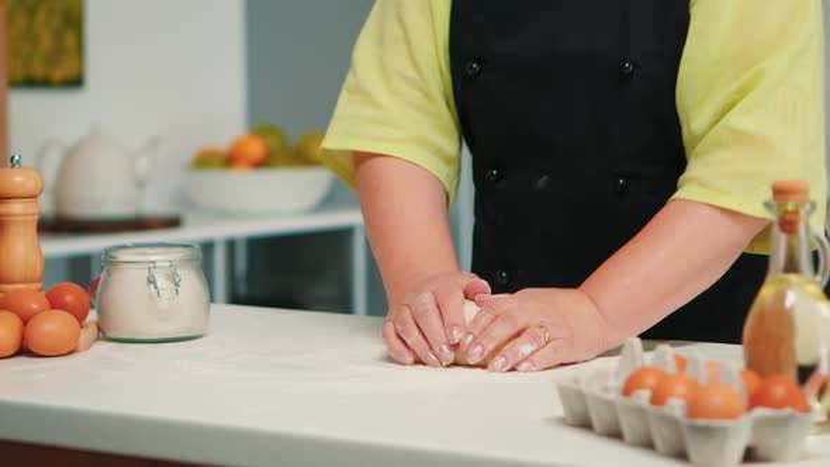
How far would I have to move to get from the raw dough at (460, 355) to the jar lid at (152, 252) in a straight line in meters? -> Approximately 0.34 metres
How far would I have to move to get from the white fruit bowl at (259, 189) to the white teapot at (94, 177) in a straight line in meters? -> Approximately 0.46 metres
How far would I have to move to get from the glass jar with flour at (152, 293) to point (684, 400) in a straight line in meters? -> Approximately 0.65 metres
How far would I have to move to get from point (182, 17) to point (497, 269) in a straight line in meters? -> Approximately 2.43 metres
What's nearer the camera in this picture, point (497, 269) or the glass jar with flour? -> The glass jar with flour
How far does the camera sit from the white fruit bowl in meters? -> Approximately 4.31 metres
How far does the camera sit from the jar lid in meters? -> Approximately 2.01 metres
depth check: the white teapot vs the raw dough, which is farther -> The white teapot
